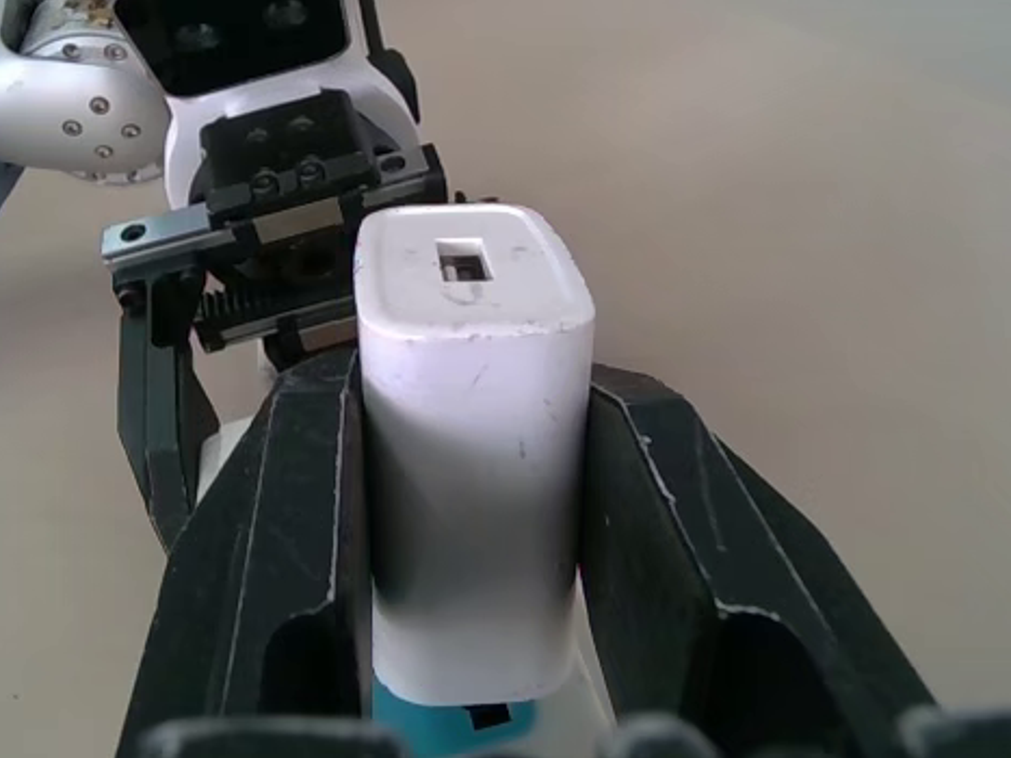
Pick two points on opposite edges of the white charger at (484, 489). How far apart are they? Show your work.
Real span ≈ 5.6 cm
Opposite edges: (471, 203), (494, 701)
Apparent span = √((494 − 471)² + (701 − 203)²) = 499 px
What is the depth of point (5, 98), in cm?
25.1
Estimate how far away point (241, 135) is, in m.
0.18
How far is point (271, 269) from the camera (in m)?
0.19
